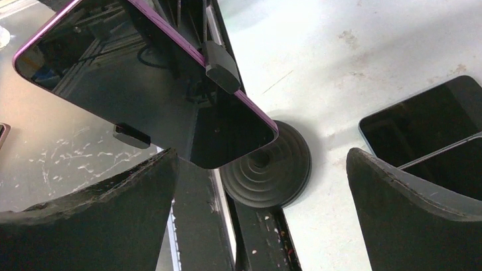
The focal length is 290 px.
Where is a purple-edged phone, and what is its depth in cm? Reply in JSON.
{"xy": [106, 56], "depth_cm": 13.4}
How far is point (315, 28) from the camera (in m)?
0.429
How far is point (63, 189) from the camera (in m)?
0.403
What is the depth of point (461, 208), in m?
0.070
